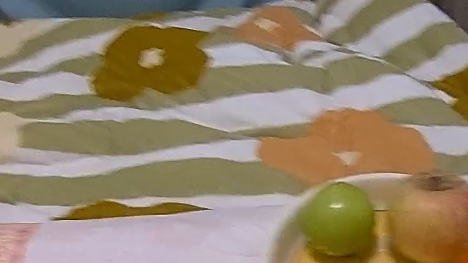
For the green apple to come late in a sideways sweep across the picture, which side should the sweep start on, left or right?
left

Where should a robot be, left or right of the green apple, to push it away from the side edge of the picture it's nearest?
right

